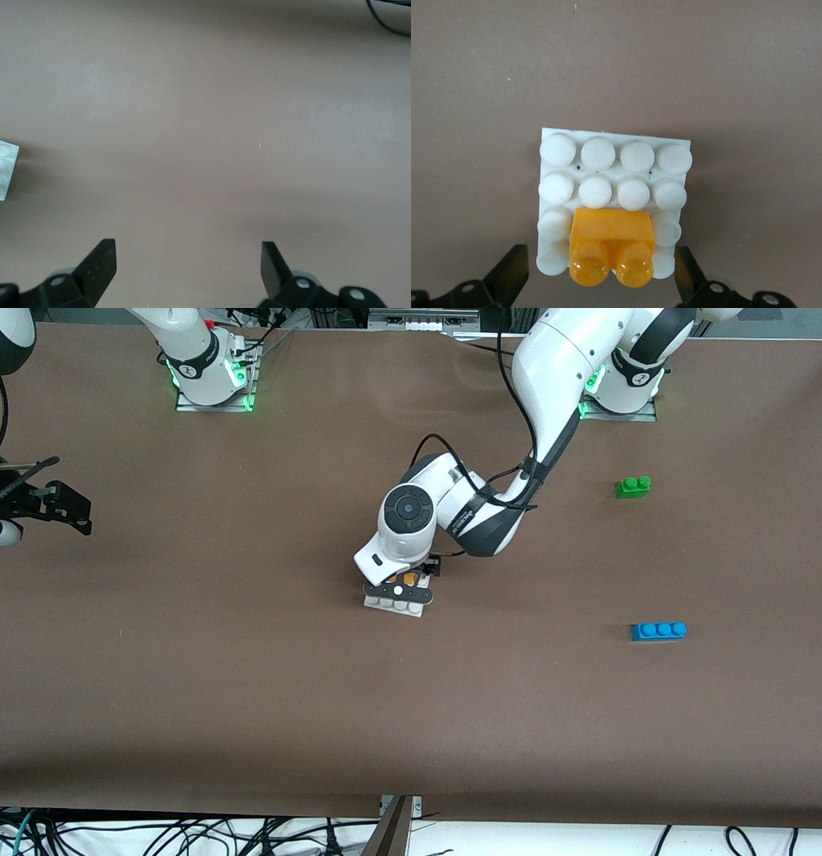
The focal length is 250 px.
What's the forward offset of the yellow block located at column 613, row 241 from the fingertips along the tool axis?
1.5 cm.
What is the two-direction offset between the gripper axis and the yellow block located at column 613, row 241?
0.6 cm right / 0.0 cm up.
